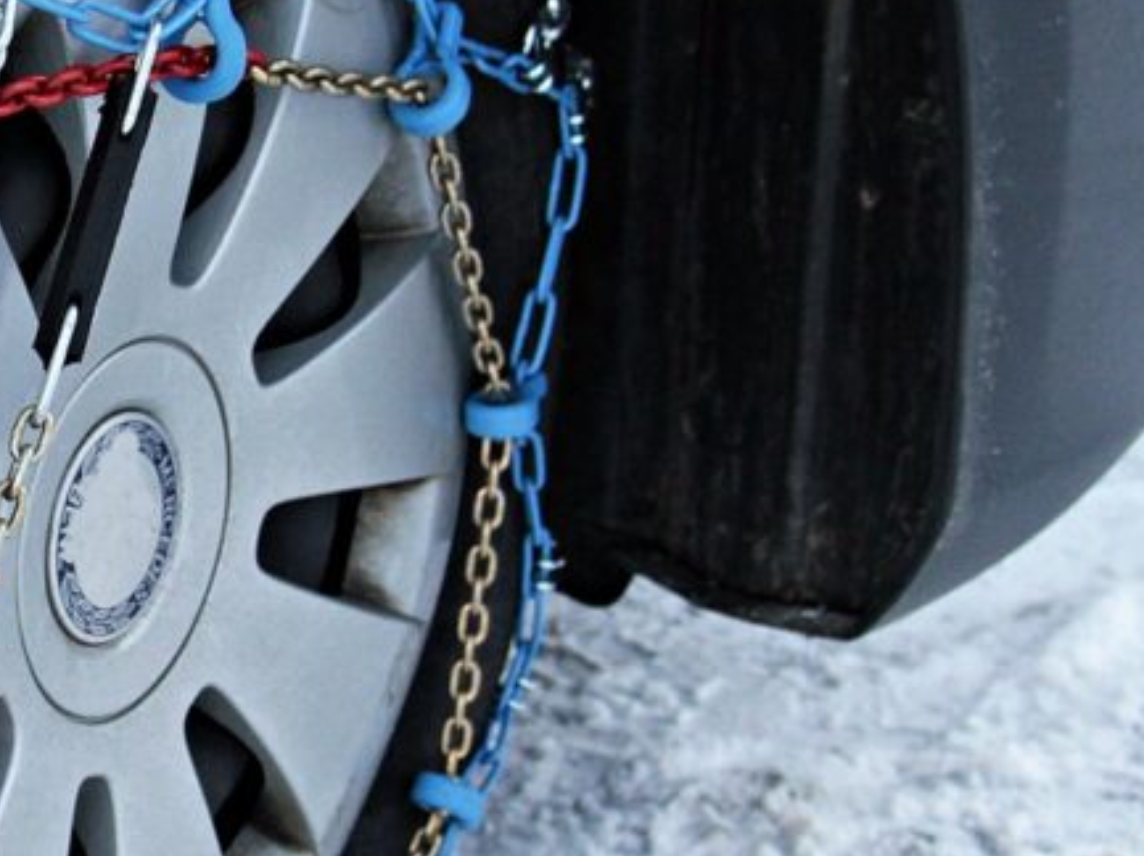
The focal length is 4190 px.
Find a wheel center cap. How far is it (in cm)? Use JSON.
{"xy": [114, 527], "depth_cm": 128.6}
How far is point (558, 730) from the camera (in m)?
1.787
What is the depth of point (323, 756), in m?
1.420
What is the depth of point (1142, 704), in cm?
179.4
